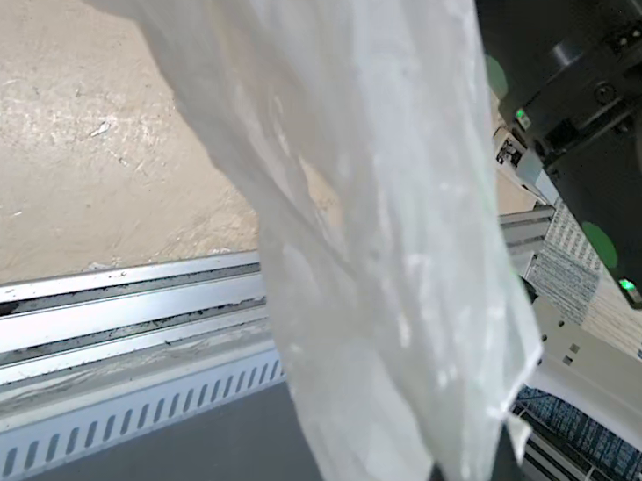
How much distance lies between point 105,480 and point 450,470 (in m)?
0.446

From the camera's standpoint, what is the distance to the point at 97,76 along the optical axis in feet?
1.105

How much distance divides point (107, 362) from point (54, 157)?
14.2 centimetres

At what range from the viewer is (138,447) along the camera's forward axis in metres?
0.491

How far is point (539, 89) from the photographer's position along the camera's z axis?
0.156 metres

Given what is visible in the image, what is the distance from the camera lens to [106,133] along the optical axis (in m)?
0.356

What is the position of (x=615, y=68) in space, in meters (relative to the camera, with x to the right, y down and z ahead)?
(0.080, -0.043, 0.144)

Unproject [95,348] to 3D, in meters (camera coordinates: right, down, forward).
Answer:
(-0.127, 0.056, 0.428)

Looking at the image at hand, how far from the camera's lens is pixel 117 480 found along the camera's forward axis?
1.616 ft

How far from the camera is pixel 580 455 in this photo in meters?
0.835

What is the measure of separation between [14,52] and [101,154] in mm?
67

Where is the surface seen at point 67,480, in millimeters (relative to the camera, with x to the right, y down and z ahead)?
(-147, 134, 463)

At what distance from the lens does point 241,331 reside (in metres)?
0.500

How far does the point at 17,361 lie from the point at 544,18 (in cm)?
35.1

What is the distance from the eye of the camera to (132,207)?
388mm

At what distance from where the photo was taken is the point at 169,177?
392 millimetres
